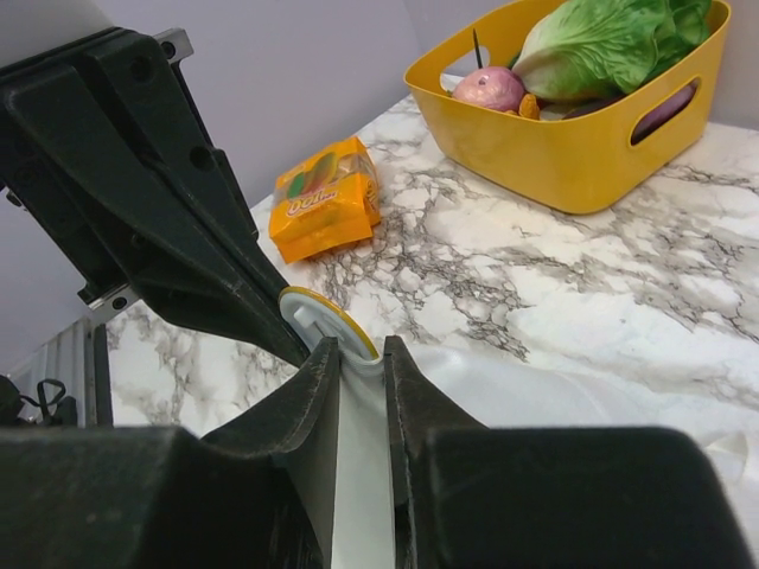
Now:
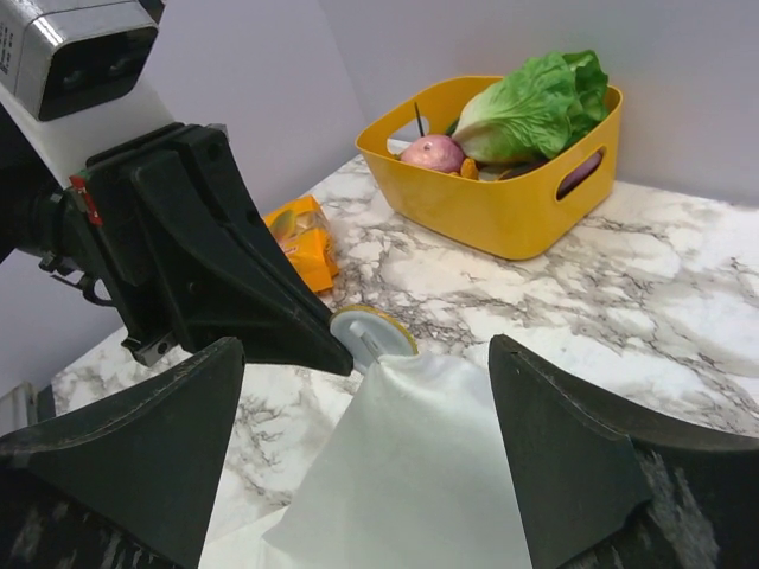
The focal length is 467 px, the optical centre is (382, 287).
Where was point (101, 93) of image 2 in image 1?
moved
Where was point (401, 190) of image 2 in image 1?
[451, 131]
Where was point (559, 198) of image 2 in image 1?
[634, 142]
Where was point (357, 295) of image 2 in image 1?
[398, 247]
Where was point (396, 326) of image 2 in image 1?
moved
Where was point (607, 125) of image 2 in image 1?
[706, 50]
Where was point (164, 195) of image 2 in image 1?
moved
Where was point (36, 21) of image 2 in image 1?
out of view
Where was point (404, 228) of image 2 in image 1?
[455, 174]
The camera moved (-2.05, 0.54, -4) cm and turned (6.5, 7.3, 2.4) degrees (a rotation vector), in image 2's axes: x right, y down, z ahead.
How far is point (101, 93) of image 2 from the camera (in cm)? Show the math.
Match in image 1: it moved, so can't triangulate
Depth by eye ≈ 17.0 cm
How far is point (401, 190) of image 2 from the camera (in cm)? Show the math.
Match in image 1: (451, 131)
Lens distortion: small
With the camera's turn undone = (451, 131) rotated by (-6.5, -7.3, -2.4) degrees = (385, 188)
Parallax in x = 385 − 401 = -16 px
Pixels from centre = 385 − 382 = 3 px
Depth = (focal length × move right − pixels from centre × move ahead) ÷ parallax = (467 × (-2.05) − 3 × (-4)) ÷ (-16) = (-957.35 − (-12)) ÷ (-16) = -945.35 ÷ (-16) = 59.1 cm
